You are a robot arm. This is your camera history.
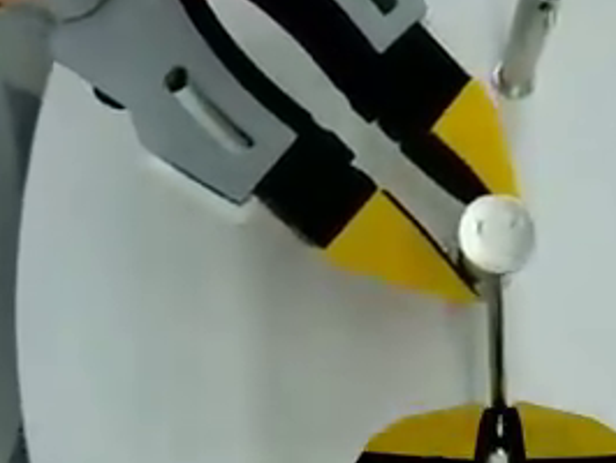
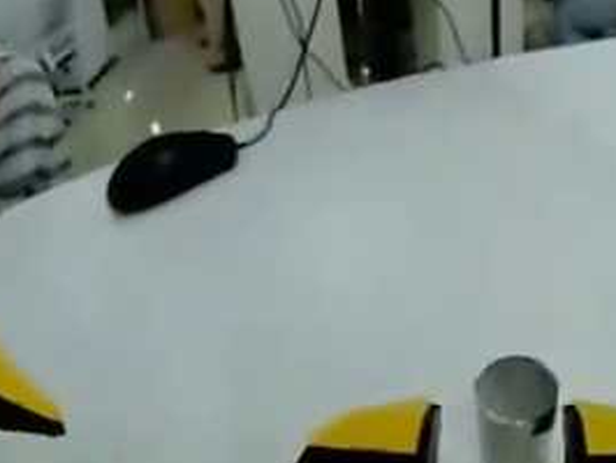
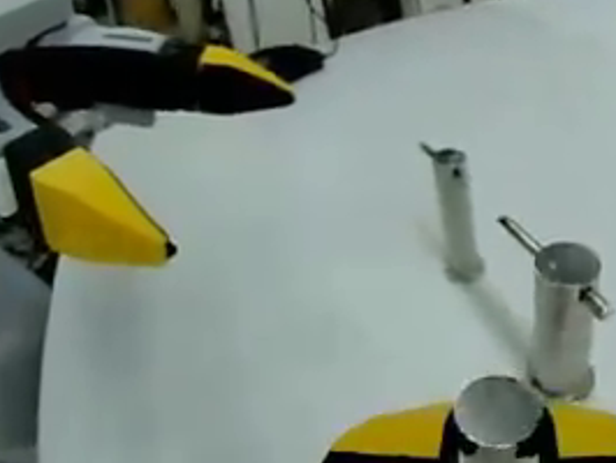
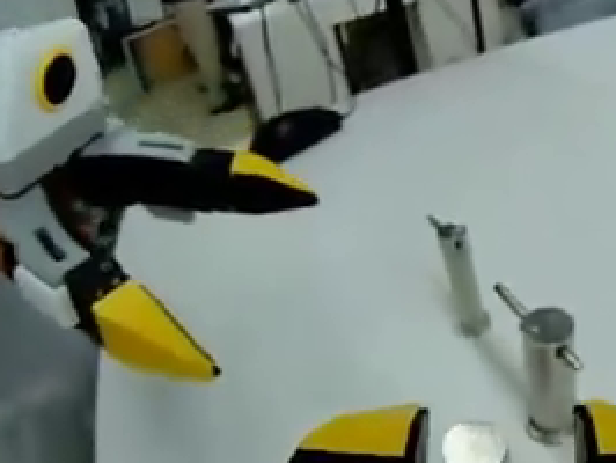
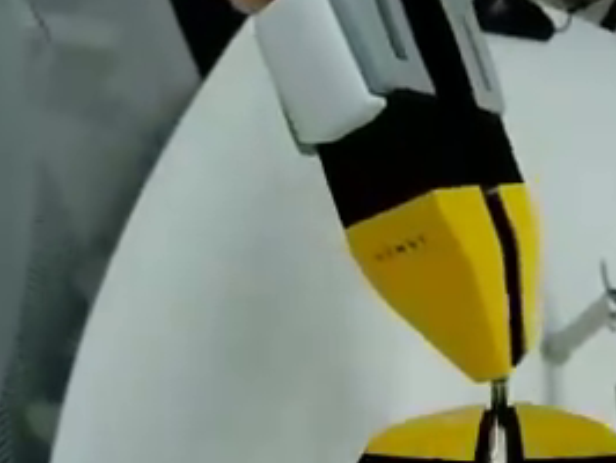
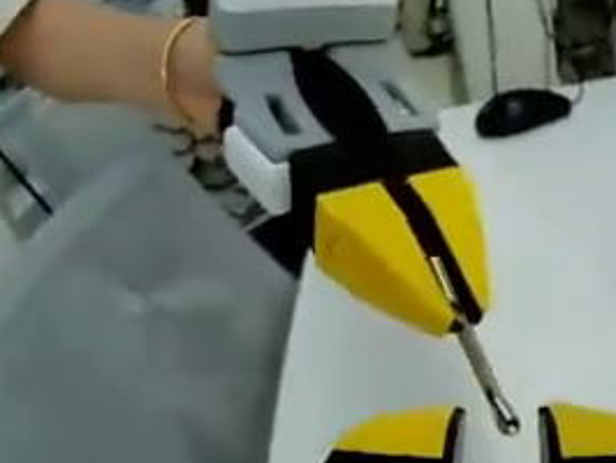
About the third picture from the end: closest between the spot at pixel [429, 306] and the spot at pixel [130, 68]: The spot at pixel [429, 306].
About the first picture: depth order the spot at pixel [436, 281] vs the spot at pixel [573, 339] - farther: The spot at pixel [573, 339].
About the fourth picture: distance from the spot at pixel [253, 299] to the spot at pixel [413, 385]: 14.1 cm.
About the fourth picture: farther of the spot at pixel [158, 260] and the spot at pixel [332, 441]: The spot at pixel [158, 260].
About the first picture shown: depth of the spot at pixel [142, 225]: 20.7 cm.
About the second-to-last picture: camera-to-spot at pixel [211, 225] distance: 26.7 cm.
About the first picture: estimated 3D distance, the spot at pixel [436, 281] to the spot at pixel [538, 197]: 7.4 cm.
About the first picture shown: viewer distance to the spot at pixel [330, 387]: 17.5 cm.
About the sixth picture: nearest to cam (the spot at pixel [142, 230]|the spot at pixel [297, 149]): The spot at pixel [297, 149].
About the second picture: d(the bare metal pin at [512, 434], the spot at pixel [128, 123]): 313.4 cm.
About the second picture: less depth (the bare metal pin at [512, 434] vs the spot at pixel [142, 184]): The bare metal pin at [512, 434].
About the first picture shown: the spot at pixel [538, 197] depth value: 16.8 cm.
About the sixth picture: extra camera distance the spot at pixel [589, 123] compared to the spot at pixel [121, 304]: 16.2 cm.
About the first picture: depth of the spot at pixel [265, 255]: 19.1 cm.
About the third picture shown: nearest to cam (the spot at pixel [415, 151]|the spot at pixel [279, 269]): The spot at pixel [279, 269].
